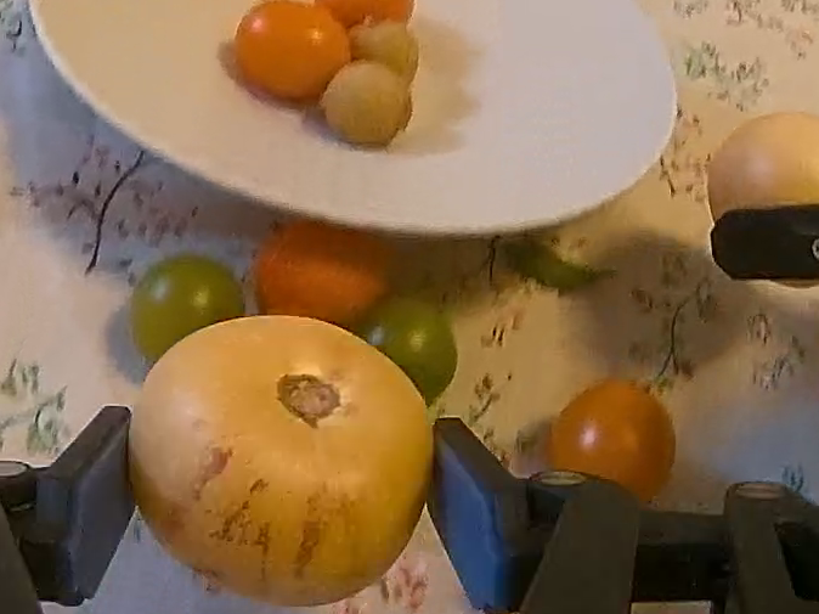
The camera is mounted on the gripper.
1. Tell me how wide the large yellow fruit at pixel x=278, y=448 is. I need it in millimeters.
46 mm
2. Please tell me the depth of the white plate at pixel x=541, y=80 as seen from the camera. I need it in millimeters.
299 mm
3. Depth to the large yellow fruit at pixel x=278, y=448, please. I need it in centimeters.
12.7 cm
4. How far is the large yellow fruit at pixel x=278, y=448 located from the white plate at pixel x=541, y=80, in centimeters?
21.0 cm
